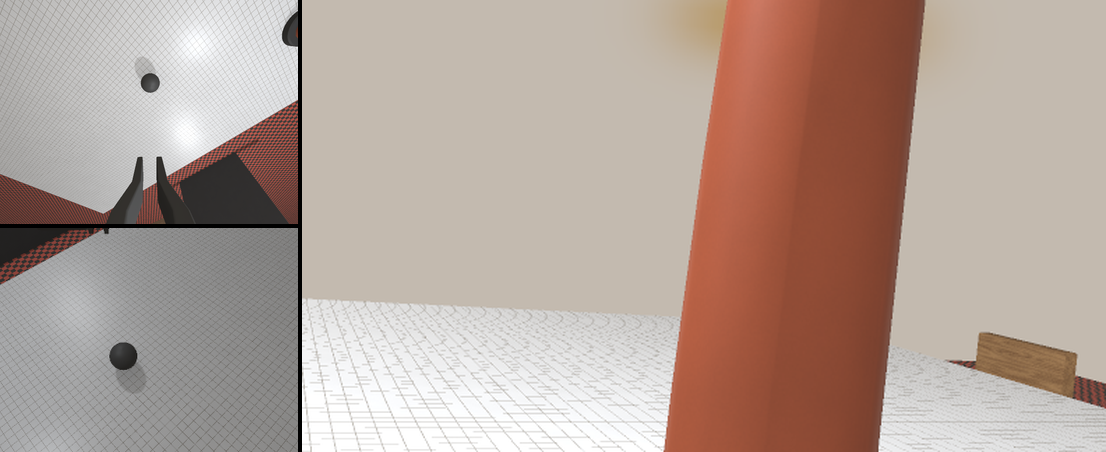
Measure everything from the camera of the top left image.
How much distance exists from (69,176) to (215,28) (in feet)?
2.775

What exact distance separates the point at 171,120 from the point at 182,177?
1.594 metres

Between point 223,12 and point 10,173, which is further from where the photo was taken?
point 10,173

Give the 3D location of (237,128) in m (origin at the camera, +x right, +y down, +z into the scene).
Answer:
(0.349, 0.064, 0.530)

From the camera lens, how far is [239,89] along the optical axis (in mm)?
445

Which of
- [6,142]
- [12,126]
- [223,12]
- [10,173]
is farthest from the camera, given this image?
[10,173]

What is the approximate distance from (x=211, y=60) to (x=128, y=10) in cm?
26.3

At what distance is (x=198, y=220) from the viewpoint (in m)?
1.397

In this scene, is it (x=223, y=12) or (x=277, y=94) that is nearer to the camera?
(x=223, y=12)

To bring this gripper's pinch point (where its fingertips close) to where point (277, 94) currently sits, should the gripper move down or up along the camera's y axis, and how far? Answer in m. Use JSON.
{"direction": "up", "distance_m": 0.107}

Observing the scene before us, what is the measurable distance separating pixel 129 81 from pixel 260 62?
1.322 ft

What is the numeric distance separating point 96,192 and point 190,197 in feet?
4.304

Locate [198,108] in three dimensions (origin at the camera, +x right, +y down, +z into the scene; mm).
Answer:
(178, -11, 480)

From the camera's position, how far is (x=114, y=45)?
1.211 feet

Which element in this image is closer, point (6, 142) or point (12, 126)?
point (12, 126)

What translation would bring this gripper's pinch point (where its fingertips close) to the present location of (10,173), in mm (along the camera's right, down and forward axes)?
(-659, 242, 518)

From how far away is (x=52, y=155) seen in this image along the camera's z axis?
580 millimetres

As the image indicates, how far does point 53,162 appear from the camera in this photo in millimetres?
605

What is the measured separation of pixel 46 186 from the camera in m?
0.695

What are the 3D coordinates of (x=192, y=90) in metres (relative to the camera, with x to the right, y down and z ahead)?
(0.146, -0.070, 0.444)

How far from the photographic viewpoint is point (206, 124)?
1.694 ft

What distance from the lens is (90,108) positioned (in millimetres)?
468

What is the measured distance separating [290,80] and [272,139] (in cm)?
144.9

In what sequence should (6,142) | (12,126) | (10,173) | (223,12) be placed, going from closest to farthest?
(223,12)
(12,126)
(6,142)
(10,173)

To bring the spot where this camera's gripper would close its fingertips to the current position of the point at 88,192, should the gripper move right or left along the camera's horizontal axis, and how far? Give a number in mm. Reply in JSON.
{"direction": "left", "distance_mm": 333}

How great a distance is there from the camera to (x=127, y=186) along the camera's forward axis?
71.4 centimetres

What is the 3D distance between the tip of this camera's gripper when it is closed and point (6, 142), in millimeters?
716
